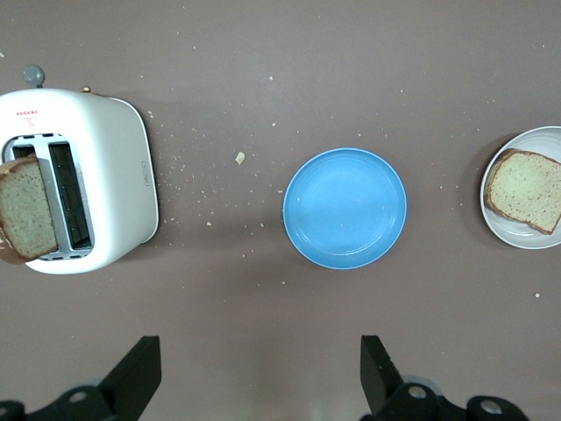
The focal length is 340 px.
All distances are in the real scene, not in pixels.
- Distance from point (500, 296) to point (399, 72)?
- approximately 42.9 cm
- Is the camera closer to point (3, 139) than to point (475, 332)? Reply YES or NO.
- YES
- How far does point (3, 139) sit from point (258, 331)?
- approximately 46.5 cm
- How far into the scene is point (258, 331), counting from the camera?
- approximately 61.4 cm
